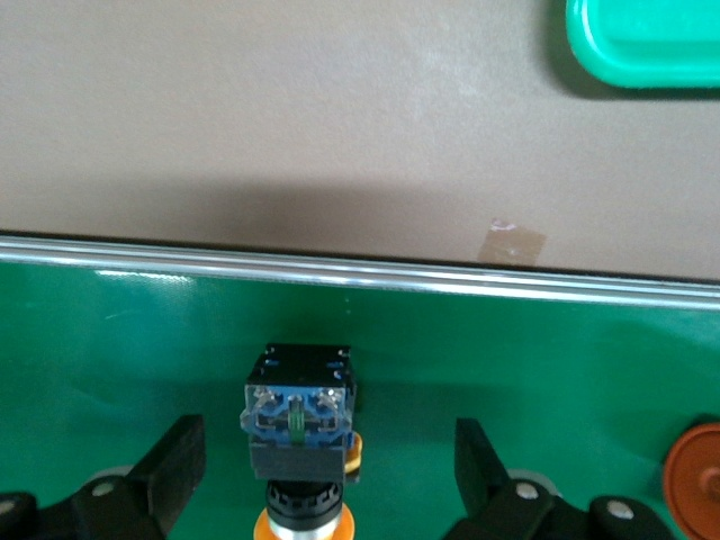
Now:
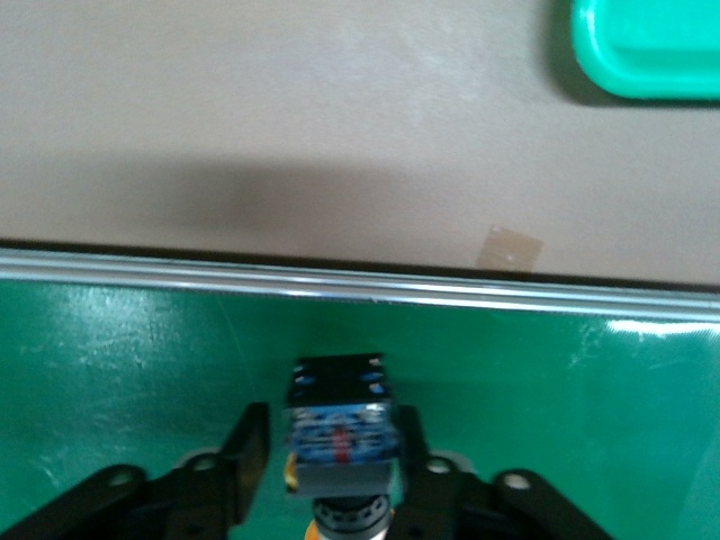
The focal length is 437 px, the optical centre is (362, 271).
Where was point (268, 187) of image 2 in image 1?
[273, 181]
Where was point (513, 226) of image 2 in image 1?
[515, 220]
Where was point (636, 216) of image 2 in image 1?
[641, 210]
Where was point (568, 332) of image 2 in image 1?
[573, 327]
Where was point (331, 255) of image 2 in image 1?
[334, 249]
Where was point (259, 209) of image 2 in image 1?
[264, 203]
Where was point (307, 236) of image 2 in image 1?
[311, 230]
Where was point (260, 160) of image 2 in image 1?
[265, 155]
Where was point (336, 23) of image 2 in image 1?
[338, 22]
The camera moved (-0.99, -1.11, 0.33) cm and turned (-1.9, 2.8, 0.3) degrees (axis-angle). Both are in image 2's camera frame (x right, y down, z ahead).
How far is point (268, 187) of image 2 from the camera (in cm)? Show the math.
Same point in image 1: (273, 181)
Lens distortion: small
Without the rotation = (273, 181) rotated by (1.9, -2.8, -0.3) degrees = (249, 165)
Shift in y = 165 - 187 = -22 px
Pixels from centre = 165 - 271 = -106 px
Depth = (focal length · move down - pixels from centre · move ahead) / shift = (437 · (-1.11) - (-106) · 0.33) / (-22) = (-485.07 - (-34.98)) / (-22) = -450.09 / (-22) = 20.5 cm
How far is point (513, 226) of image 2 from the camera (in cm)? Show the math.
Same point in image 1: (515, 220)
Lens distortion: small
Without the rotation = (515, 220) rotated by (1.9, -2.8, -0.3) degrees = (492, 205)
Shift in x = 492 - 513 = -21 px
Pixels from centre = 492 - 362 = 130 px
Depth = (focal length · move right - pixels from centre · move ahead) / shift = (437 · (-0.99) - 130 · 0.33) / (-21) = (-432.63 - 42.9) / (-21) = -475.53 / (-21) = 22.6 cm
